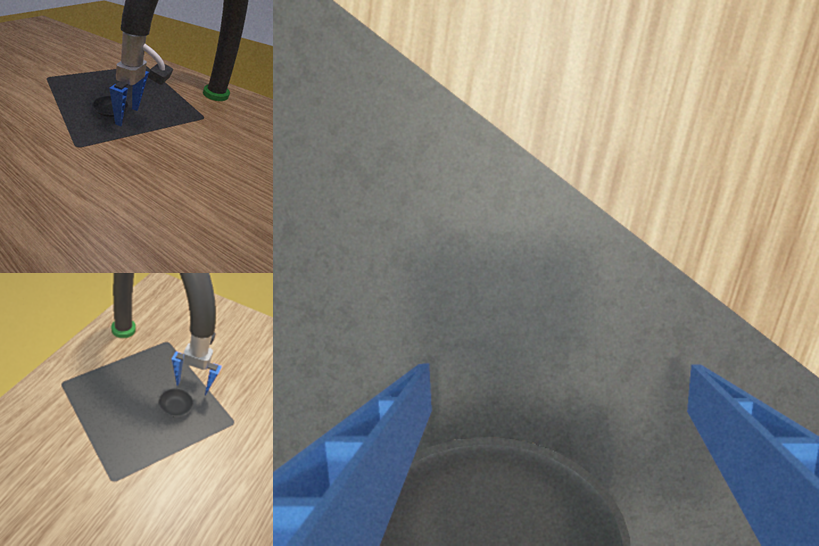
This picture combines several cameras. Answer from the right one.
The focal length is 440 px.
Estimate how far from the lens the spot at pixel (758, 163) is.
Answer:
Looks like 15.5 cm.
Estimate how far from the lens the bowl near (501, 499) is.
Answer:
Looks like 18.0 cm.
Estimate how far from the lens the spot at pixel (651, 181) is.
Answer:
Looks like 15.6 cm.
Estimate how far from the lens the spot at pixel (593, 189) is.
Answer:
Looks like 15.6 cm.
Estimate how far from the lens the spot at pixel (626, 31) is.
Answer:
Looks like 14.4 cm.
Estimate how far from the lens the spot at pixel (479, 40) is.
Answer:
Looks like 14.4 cm.
